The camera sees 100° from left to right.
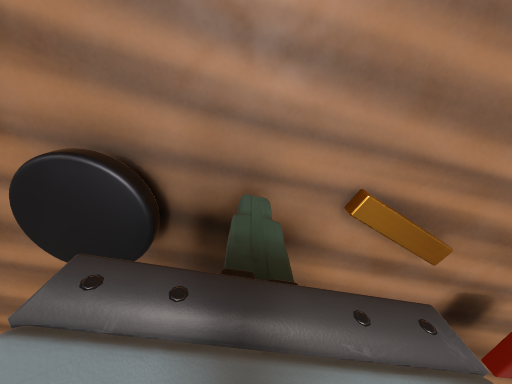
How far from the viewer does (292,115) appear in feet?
0.492

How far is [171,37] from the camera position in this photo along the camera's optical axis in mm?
130

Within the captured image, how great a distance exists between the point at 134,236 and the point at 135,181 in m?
0.039

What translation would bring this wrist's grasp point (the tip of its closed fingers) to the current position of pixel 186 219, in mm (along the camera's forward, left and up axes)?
(31, 57, -12)

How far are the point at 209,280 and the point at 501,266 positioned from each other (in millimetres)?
307

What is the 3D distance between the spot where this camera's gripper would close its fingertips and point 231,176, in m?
0.033

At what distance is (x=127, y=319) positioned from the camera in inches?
1.82

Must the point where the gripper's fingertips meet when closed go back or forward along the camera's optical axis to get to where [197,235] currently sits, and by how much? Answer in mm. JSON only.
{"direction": "forward", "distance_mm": 38}

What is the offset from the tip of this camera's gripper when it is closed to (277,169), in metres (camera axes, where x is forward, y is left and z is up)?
(0.014, -0.019, 0.029)

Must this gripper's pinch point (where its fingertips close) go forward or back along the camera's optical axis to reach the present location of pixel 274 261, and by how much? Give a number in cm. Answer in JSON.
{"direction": "back", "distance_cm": 6.1}

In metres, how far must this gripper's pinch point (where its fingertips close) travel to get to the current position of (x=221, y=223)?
0.046

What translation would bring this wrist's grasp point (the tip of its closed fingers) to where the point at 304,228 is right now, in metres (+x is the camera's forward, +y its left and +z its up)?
(0.038, -0.045, -0.021)

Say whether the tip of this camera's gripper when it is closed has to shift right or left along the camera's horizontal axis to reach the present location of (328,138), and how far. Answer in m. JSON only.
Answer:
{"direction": "right", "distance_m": 0.055}

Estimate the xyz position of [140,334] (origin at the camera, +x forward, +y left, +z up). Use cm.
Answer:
(4.4, 2.4, -3.0)

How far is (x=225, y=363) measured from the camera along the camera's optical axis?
42mm

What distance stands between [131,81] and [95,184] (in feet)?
0.228

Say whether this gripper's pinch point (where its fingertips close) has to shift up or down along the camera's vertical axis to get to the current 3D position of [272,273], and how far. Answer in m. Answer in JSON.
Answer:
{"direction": "down", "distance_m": 0.021}

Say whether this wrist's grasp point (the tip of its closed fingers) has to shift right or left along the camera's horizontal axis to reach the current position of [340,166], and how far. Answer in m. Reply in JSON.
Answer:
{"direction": "right", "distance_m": 0.068}

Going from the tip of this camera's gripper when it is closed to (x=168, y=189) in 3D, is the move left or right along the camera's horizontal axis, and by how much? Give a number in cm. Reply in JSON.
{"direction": "left", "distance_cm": 6.8}

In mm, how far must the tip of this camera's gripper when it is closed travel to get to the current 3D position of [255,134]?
53
